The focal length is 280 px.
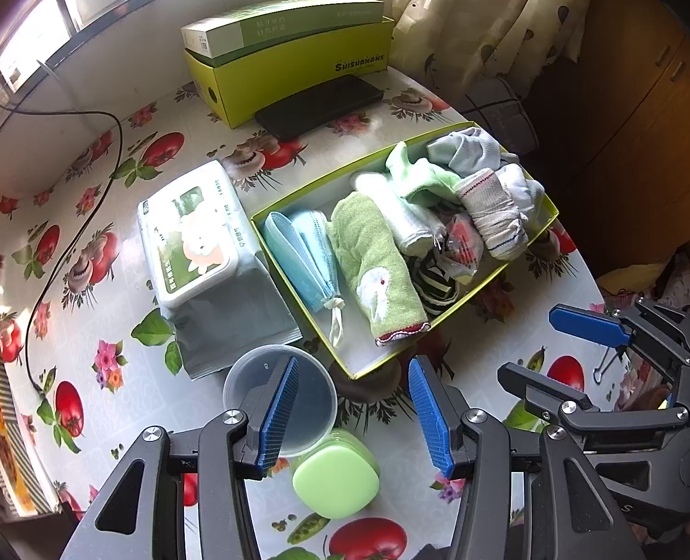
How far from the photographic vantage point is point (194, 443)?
67 millimetres

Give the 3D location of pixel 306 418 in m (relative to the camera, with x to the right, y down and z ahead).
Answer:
(-0.023, 0.082, 0.152)

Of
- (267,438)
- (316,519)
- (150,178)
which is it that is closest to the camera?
(267,438)

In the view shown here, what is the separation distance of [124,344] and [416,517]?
317mm

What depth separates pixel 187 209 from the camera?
7.33 inches

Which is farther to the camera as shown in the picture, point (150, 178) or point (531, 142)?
point (531, 142)

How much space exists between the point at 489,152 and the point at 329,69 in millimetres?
246

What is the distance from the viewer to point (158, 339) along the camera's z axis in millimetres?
216

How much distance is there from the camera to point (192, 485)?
0.173m

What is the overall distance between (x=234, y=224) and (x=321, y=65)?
27.8 centimetres

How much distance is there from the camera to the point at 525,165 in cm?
76.0

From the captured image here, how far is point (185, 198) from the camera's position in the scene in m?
0.191

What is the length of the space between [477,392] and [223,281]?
0.725 ft

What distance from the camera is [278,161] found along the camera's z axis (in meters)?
0.285

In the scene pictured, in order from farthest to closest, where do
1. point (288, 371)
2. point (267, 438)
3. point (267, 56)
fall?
1. point (267, 56)
2. point (288, 371)
3. point (267, 438)

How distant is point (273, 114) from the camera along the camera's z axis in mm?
302

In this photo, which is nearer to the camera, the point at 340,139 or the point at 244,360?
the point at 244,360

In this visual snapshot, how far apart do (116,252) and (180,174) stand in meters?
0.119

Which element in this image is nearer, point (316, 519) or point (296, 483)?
point (296, 483)

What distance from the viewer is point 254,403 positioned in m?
0.087

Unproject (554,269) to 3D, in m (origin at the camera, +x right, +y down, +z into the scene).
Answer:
(0.237, -0.014, 0.255)

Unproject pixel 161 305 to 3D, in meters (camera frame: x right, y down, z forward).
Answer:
(-0.127, 0.016, 0.164)

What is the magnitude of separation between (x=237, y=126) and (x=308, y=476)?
37.8 centimetres
